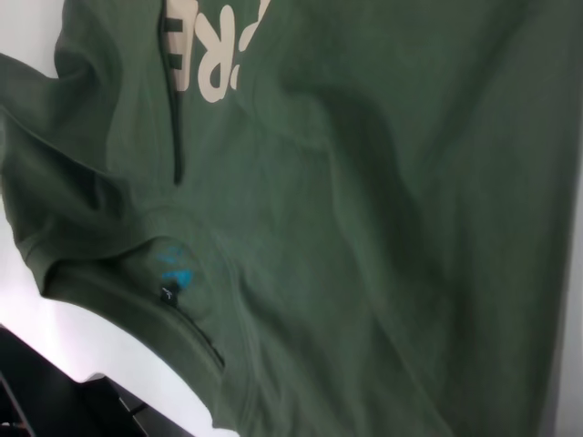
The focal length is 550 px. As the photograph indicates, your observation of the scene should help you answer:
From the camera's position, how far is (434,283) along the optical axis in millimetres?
214

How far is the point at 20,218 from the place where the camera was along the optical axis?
44.3 centimetres

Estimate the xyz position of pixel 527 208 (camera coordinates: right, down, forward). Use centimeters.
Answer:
(7.9, -0.5, 19.1)

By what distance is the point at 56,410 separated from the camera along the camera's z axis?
30.60 inches

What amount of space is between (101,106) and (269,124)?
0.19 meters

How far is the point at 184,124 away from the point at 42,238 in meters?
0.18

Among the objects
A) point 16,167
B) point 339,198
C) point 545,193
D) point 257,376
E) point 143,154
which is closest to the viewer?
point 545,193

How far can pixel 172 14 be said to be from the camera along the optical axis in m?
0.34

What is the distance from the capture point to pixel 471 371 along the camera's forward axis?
20.7cm

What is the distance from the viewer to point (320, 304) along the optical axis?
10.34 inches

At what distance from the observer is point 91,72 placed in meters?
0.41

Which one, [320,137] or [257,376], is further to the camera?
[257,376]

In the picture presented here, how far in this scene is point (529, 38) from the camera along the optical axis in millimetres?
182

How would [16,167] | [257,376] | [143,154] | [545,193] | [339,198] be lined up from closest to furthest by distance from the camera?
[545,193] → [339,198] → [257,376] → [143,154] → [16,167]

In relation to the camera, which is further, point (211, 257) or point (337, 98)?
point (211, 257)

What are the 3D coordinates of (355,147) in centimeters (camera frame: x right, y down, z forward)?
(2.5, -3.2, 23.6)

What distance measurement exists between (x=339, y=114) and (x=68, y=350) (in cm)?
37.3

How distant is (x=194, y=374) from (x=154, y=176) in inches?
5.13

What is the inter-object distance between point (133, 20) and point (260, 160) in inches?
6.11

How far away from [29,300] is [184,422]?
28.3 cm

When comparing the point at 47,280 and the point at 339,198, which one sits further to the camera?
the point at 47,280

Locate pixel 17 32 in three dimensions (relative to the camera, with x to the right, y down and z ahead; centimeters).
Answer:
(-27.2, -18.6, 54.3)

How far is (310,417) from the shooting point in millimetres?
271
